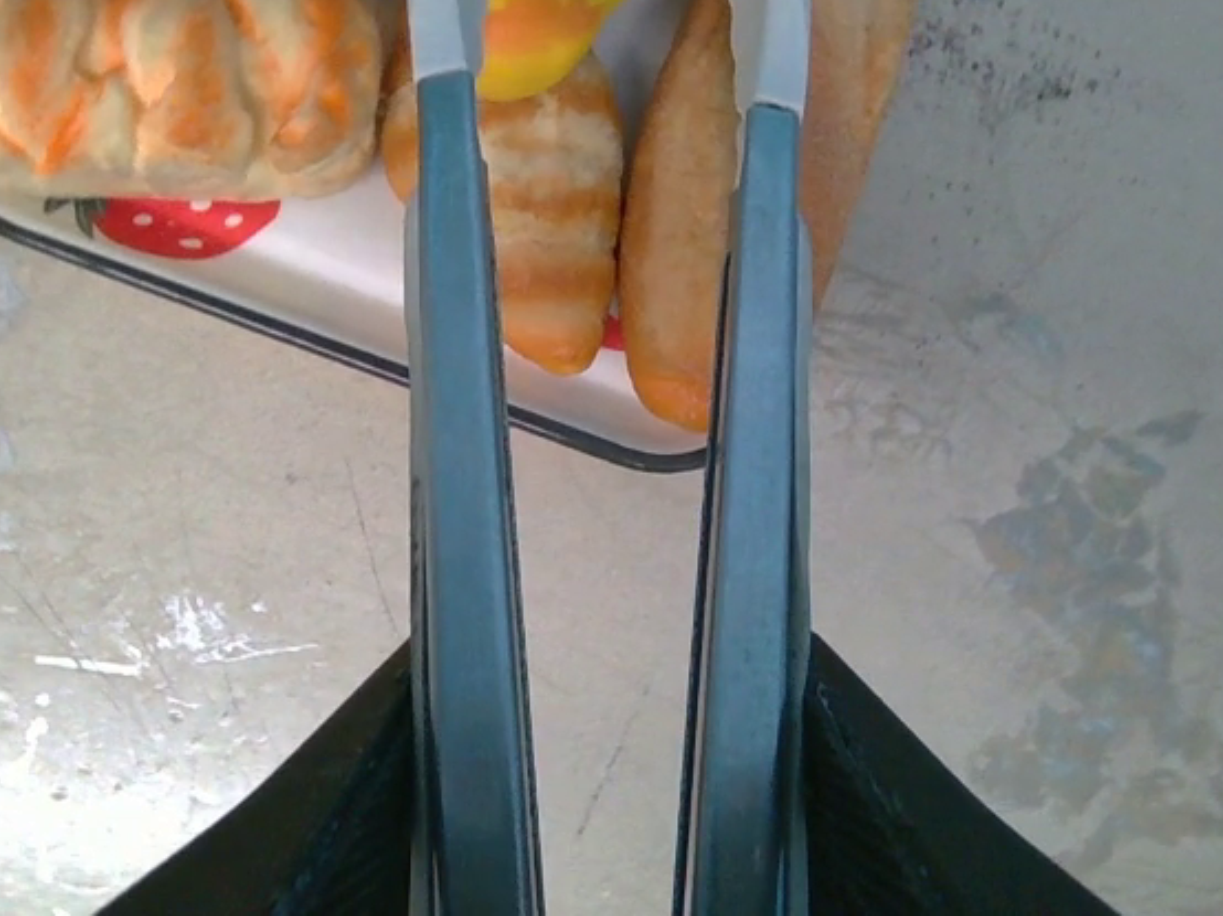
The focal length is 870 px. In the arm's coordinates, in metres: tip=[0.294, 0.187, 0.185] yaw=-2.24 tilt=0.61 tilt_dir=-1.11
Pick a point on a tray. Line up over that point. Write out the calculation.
Tray: pixel (303, 270)
Going straight down, the gripper lands at: (614, 675)
Offset right in the picture: about -0.044 m
Offset up in the picture: about 0.076 m
Picture right, in the arm's axes = (cos(yaw), sin(yaw)) = (cos(-2.24), sin(-2.24)) = (-0.620, -0.784)
Picture up, in the arm's axes = (-sin(yaw), cos(yaw)) = (0.784, -0.620)
Move = offset right * picture right + offset up * picture up = -0.044 * (-0.620, -0.784) + 0.076 * (0.784, -0.620) = (0.087, -0.013) m
Goal = tip + move = (0.294, 0.187) + (0.087, -0.013) = (0.381, 0.174) m
Length of the move = sqrt(0.087^2 + (-0.013)^2) = 0.088 m
Lined up already (within 0.02 m)? 0.088 >= 0.02, so no
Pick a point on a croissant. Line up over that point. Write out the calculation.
Croissant: pixel (552, 144)
Going straight down, the gripper lands at: (614, 675)
Offset right in the picture: about 0.022 m, ignoring height (the point only appears left of the landing spot because of the viewpoint)
Offset up in the picture: about 0.104 m
Picture right, in the arm's axes = (cos(yaw), sin(yaw)) = (cos(-2.24), sin(-2.24)) = (-0.620, -0.784)
Picture up, in the arm's axes = (-sin(yaw), cos(yaw)) = (0.784, -0.620)
Move = offset right * picture right + offset up * picture up = 0.022 * (-0.620, -0.784) + 0.104 * (0.784, -0.620) = (0.068, -0.082) m
Goal = tip + move = (0.294, 0.187) + (0.068, -0.082) = (0.362, 0.105) m
Length of the move = sqrt(0.068^2 + (-0.082)^2) = 0.107 m
Lined up already (within 0.02 m)? 0.107 >= 0.02, so no
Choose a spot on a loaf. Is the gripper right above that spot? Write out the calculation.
Loaf: pixel (67, 71)
Going straight down, the gripper lands at: (614, 675)
Offset right in the picture: about -0.094 m
Offset up in the picture: about 0.113 m
Picture right, in the arm's axes = (cos(yaw), sin(yaw)) = (cos(-2.24), sin(-2.24)) = (-0.620, -0.784)
Picture up, in the arm's axes = (-sin(yaw), cos(yaw)) = (0.784, -0.620)
Move = offset right * picture right + offset up * picture up = -0.094 * (-0.620, -0.784) + 0.113 * (0.784, -0.620) = (0.147, 0.004) m
Goal = tip + move = (0.294, 0.187) + (0.147, 0.004) = (0.441, 0.191) m
Length of the move = sqrt(0.147^2 + 0.004^2) = 0.147 m
Lined up (within 0.02 m)? 0.147 >= 0.02, so no
